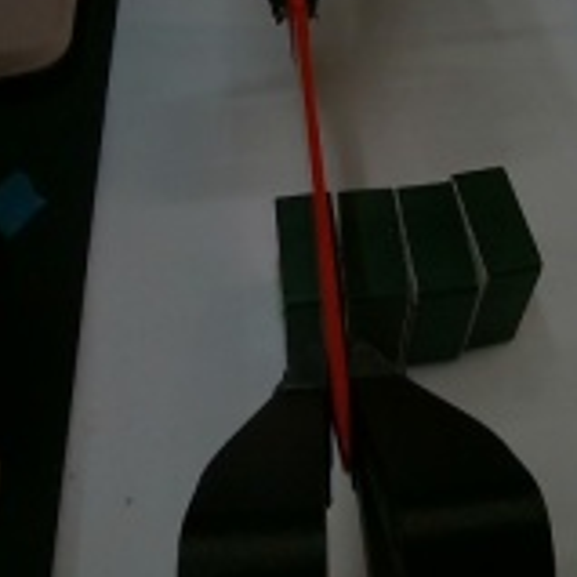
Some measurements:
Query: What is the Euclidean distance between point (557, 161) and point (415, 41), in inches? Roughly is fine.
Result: approx 4 in
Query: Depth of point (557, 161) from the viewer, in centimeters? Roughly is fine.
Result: 26 cm from the camera.
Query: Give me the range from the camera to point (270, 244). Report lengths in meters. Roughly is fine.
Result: I'd say 0.24 m.
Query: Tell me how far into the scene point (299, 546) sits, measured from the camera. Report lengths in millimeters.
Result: Its depth is about 72 mm.
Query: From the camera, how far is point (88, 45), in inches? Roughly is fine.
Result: Somewhere near 13 in.
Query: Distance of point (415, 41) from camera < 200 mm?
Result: No.
